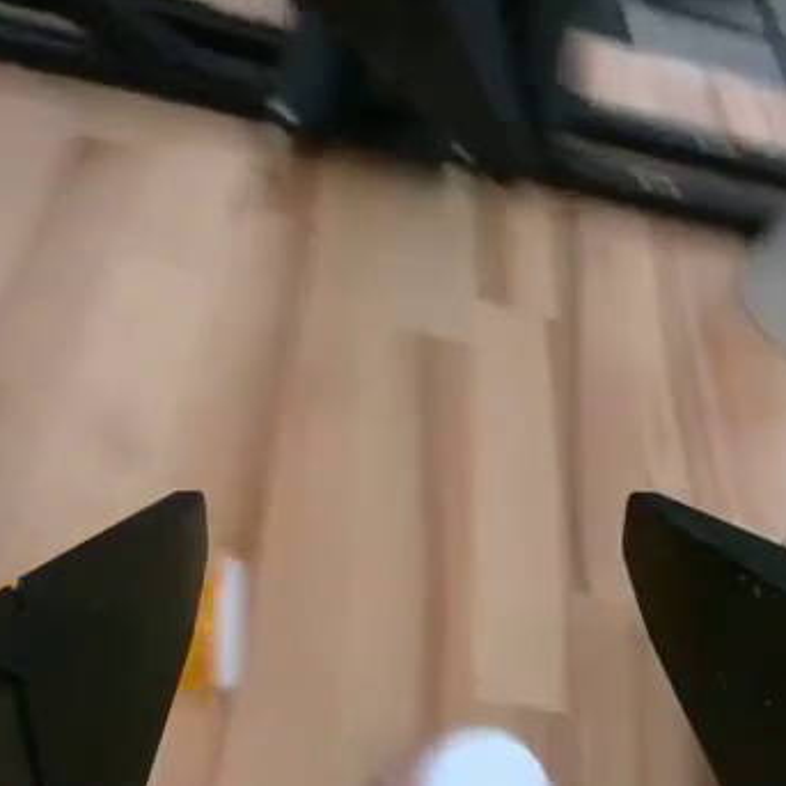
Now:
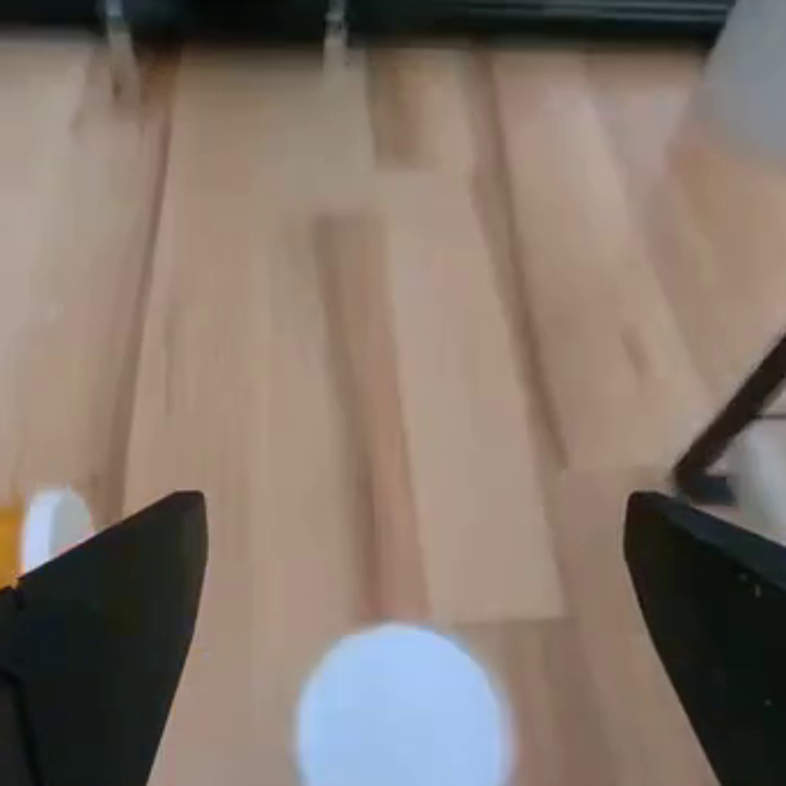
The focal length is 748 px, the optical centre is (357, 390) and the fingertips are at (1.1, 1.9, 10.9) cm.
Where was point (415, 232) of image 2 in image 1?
[498, 364]
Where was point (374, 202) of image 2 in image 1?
[469, 330]
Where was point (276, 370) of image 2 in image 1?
[377, 472]
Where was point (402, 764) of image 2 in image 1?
out of view
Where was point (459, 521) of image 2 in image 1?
[502, 626]
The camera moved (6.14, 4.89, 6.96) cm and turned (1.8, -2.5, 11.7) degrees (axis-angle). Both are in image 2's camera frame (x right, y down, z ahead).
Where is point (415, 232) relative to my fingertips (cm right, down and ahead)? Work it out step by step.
In image 1: (498, 364)
Lens distortion: small
Without the rotation = (498, 364) rotated by (-1.8, 2.5, -11.7) degrees = (526, 356)
Shift in y = 356 - 232 = 124 px
Pixels from centre = 356 - 390 = -34 px
Depth = (focal length · move down - pixels from centre · move ahead) / shift = (748 · 4.89 - (-34) · 6.96) / 124 = (3657.72 - (-236.64)) / 124 = 3894.36 / 124 = 31.4 cm
Right of the camera = (x - centre x) · depth / focal length = (415 - 357) · 31.4 / 748 = 2.4 cm
Down from the camera = (y - centre y) · depth / focal length = (232 - 390) · 31.4 / 748 = -6.6 cm
From the fingertips = (right, down, depth) - fingertips = (2.4, -6.6, 31.4) - (1.1, 1.9, 10.9) = (1.3, -8.5, 20.5) cm
Between the fingers? no
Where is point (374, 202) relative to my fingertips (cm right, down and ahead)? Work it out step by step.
In image 1: (469, 330)
Lens distortion: small
Without the rotation = (469, 330) rotated by (-1.8, 2.5, -11.7) degrees = (490, 328)
Shift in y = 328 - 202 = 126 px
Pixels from centre = 328 - 390 = -62 px
Depth = (focal length · move down - pixels from centre · move ahead) / shift = (748 · 4.89 - (-62) · 6.96) / 126 = (3657.72 - (-431.52)) / 126 = 4089.24 / 126 = 32.5 cm
Right of the camera = (x - centre x) · depth / focal length = (374 - 357) · 32.5 / 748 = 0.7 cm
Down from the camera = (y - centre y) · depth / focal length = (202 - 390) · 32.5 / 748 = -8.2 cm
From the fingertips = (right, down, depth) - fingertips = (0.7, -8.2, 32.5) - (1.1, 1.9, 10.9) = (-0.4, -10.1, 21.6) cm
Between the fingers? no
